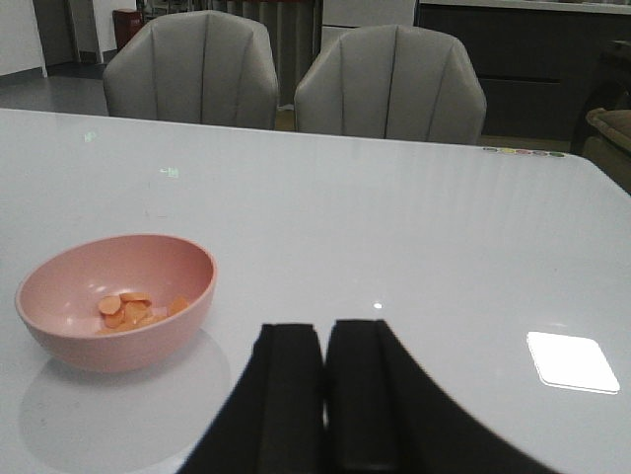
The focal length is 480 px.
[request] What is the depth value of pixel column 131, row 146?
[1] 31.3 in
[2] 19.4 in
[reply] [1]
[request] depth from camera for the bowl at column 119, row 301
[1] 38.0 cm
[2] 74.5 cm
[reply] [1]
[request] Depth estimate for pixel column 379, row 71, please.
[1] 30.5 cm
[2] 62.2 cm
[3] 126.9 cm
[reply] [3]
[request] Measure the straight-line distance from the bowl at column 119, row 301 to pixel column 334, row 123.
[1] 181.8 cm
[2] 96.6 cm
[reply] [2]
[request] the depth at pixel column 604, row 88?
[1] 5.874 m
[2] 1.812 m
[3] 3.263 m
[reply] [2]
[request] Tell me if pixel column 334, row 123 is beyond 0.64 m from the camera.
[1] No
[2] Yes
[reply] [2]
